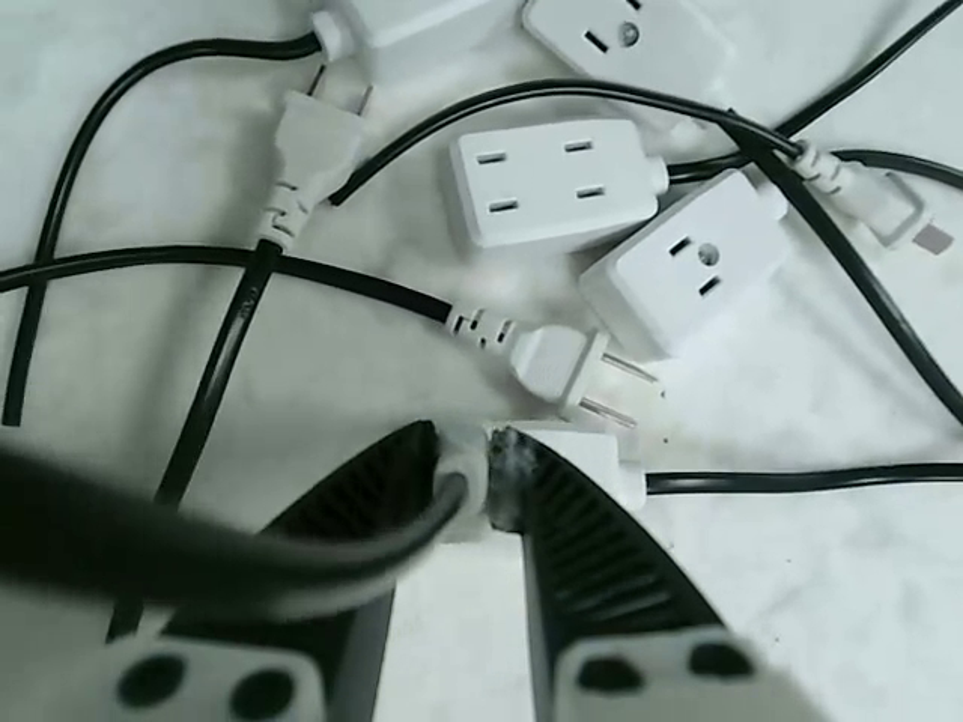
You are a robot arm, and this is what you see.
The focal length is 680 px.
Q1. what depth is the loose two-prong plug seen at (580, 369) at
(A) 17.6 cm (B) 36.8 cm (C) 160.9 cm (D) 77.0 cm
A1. A

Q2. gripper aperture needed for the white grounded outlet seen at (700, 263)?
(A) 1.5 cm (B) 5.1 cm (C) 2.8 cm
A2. C

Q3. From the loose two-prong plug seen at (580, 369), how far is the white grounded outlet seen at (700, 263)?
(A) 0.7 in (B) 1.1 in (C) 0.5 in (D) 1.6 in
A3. D

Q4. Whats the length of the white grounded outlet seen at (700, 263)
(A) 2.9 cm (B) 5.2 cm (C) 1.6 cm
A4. B

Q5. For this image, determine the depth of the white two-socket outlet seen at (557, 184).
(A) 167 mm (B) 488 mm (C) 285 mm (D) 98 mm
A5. A

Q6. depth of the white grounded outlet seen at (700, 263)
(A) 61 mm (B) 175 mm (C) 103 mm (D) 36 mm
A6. B

